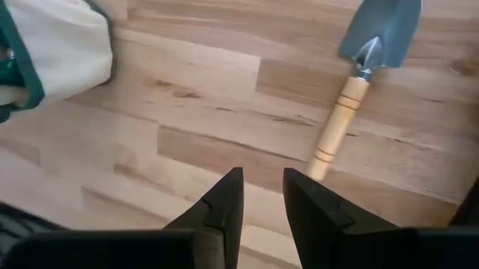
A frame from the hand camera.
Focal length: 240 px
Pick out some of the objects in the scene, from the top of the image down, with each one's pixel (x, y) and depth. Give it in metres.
- garden trowel: [380, 33], 0.183 m
- white green fabric bag: [54, 49], 0.189 m

